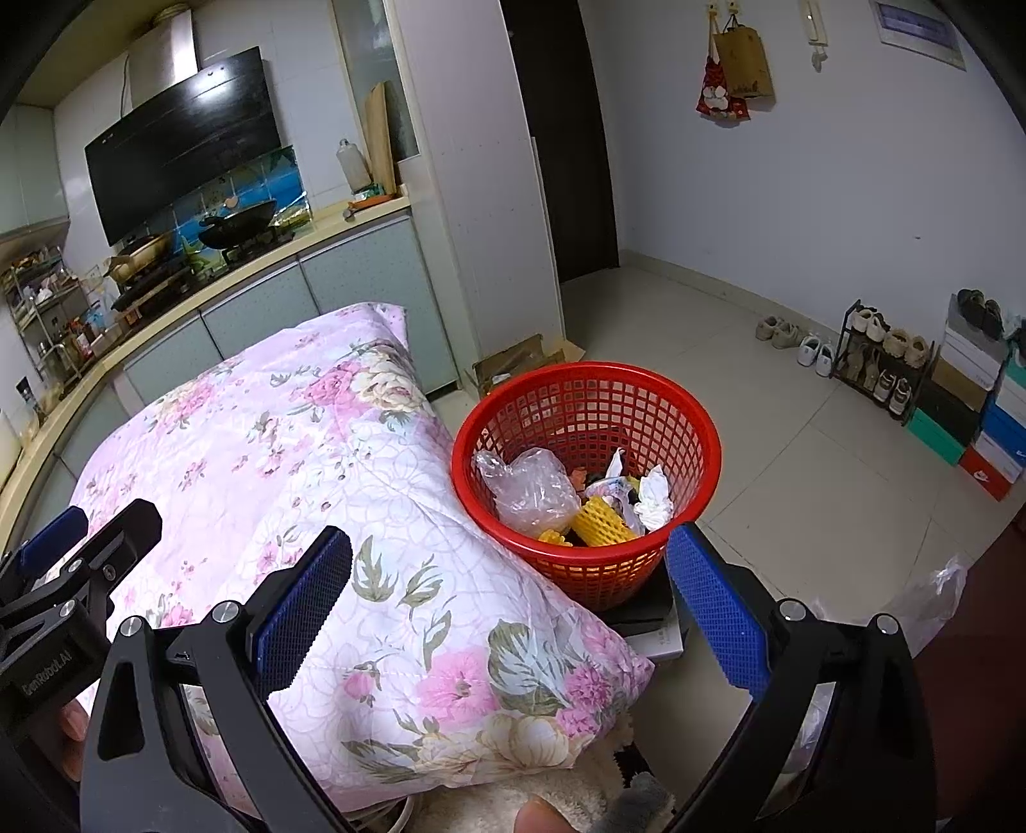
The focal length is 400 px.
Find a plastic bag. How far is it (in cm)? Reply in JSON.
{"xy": [536, 498], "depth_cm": 29.0}
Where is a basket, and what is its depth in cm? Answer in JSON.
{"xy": [582, 412], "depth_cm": 39.0}
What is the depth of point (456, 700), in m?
0.152
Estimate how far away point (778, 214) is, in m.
1.267
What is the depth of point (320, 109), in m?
1.118
